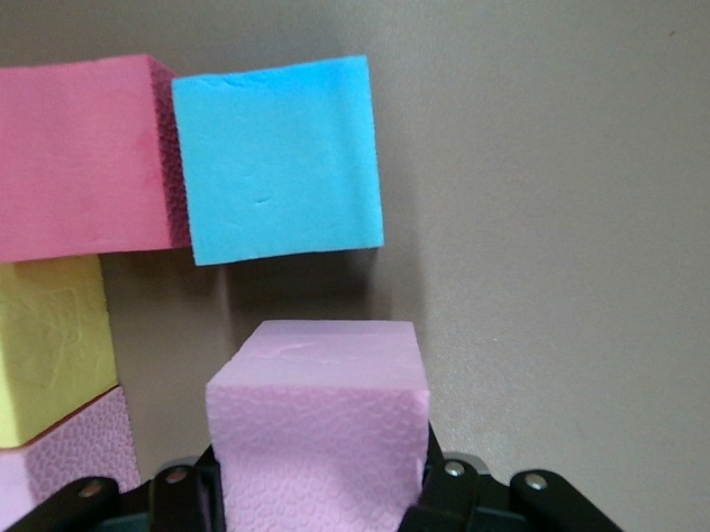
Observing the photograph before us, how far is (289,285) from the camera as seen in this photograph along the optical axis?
0.199m

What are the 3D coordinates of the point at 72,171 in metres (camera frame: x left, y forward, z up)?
(0.088, 0.136, 0.030)

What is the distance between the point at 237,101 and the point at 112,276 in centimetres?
11.6

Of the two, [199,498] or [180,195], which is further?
[180,195]

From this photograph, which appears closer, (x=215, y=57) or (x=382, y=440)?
(x=382, y=440)

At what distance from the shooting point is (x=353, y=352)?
0.439 feet

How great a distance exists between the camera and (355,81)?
130 millimetres

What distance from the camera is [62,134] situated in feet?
0.441

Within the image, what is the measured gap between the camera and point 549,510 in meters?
0.094

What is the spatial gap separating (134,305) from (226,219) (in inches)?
3.83

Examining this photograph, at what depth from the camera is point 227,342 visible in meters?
0.203

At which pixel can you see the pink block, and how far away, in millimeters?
[320,429], 111 millimeters

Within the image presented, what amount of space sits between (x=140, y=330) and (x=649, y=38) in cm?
26.1

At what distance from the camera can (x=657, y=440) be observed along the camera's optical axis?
20.2 centimetres

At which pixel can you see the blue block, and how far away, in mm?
(278, 159), 133 mm

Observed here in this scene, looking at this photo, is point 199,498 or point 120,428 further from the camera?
point 120,428

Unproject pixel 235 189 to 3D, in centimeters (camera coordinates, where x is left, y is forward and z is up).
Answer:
(3.7, 13.4, 2.4)

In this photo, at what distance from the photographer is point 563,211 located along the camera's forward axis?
0.192m

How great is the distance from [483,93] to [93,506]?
196mm
